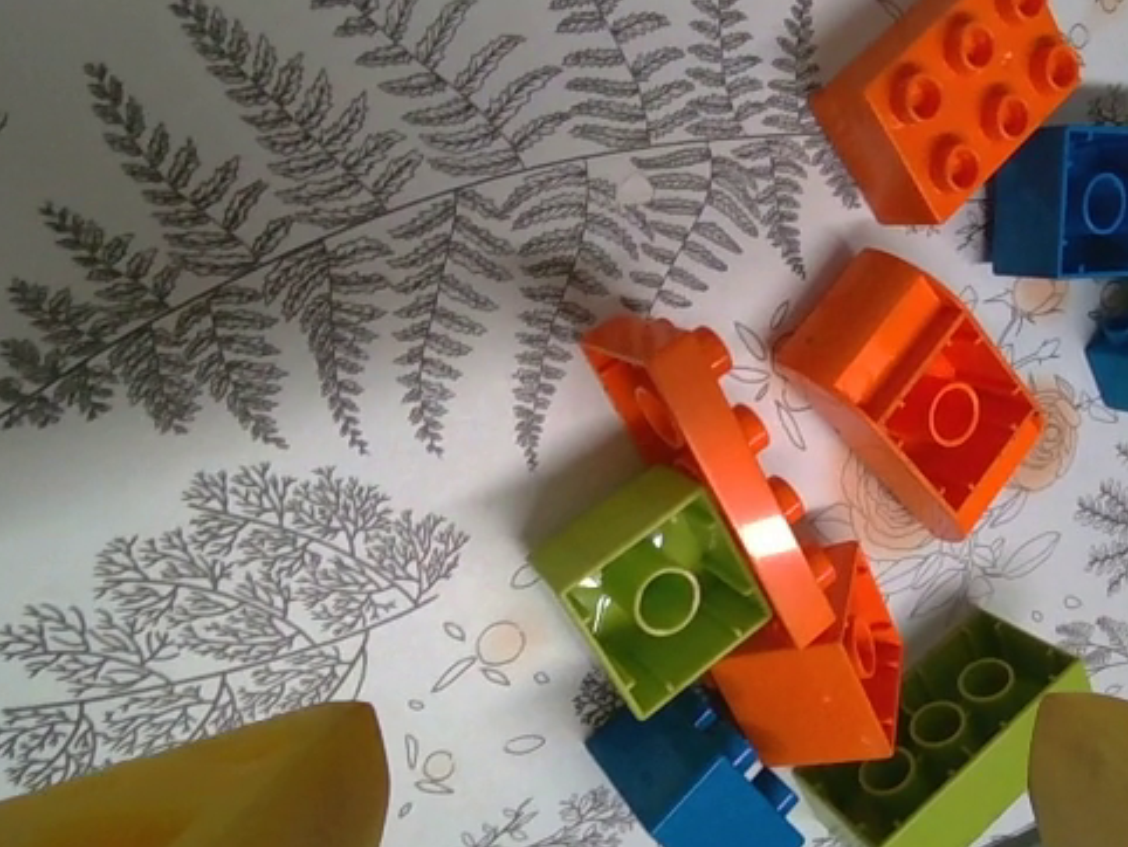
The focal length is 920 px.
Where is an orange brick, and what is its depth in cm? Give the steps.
Pixel: (941, 99)
Endpoints: (856, 181), (1047, 4)
Size in pixels = sqrt((1047 - 856)**2 + (181 - 4)**2) = 260 px
Real size ~ 4.9 cm
Depth = focal length * real size / size in pixels = 920 * 4.9 / 260 = 17.3 cm
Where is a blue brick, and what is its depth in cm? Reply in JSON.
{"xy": [1096, 202], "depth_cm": 20.2}
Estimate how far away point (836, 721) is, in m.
0.179
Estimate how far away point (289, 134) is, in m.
0.142
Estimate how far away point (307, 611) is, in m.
0.156
